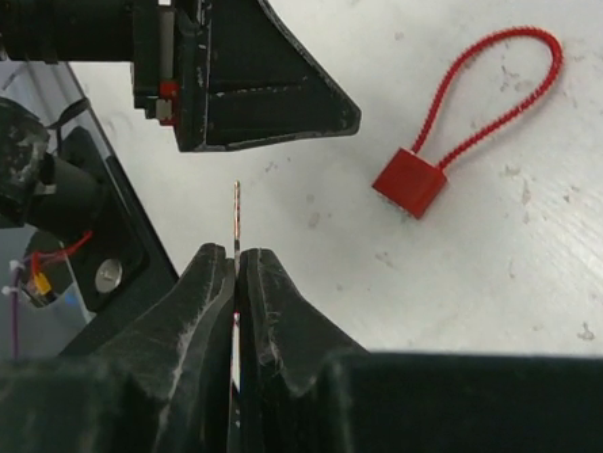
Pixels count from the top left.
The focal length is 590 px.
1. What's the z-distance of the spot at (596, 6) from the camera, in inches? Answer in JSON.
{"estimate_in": 13.8}
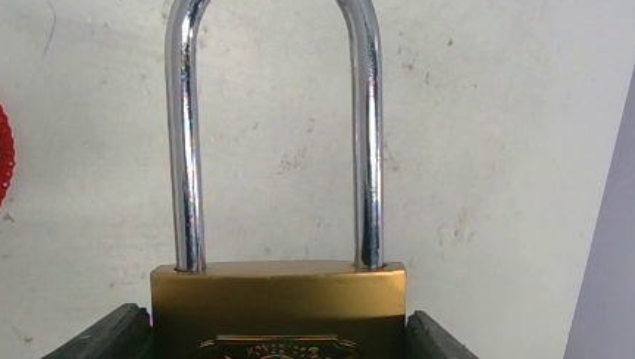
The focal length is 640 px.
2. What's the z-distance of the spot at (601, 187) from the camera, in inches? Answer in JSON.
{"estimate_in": 25.0}
